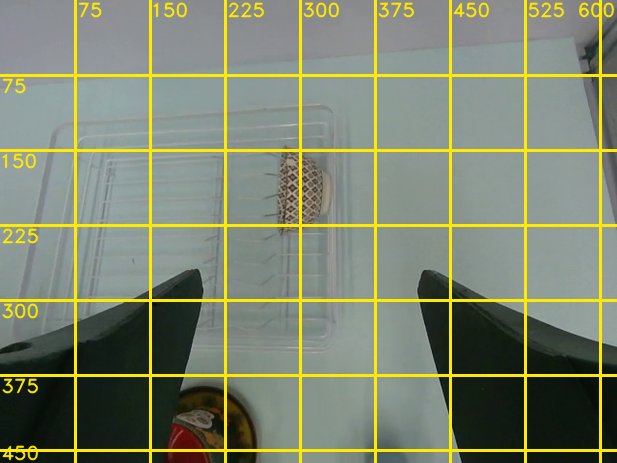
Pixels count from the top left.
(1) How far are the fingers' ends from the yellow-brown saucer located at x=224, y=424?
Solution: About 398 mm
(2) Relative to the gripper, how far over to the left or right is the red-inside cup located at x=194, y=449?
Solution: Left 123 mm
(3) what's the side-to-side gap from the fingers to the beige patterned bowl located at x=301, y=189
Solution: Left 13 mm
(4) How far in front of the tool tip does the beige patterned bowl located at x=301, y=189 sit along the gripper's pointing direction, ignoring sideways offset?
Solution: About 254 mm
